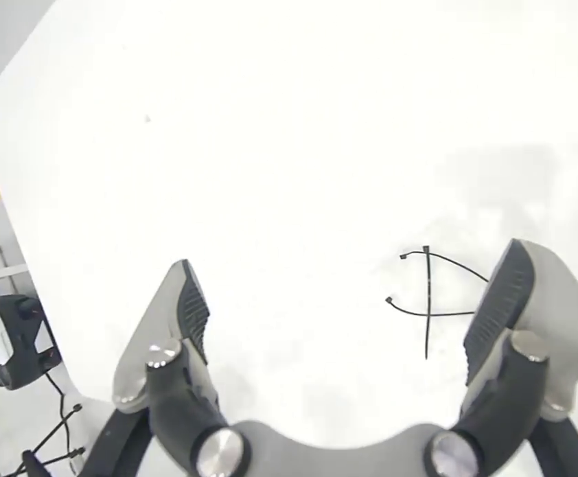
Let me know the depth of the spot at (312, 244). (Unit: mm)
284
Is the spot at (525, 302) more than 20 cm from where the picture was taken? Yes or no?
no
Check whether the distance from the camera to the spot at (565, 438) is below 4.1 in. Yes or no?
yes
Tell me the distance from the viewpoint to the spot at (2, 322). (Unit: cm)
249.8
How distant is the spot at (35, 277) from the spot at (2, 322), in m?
2.334
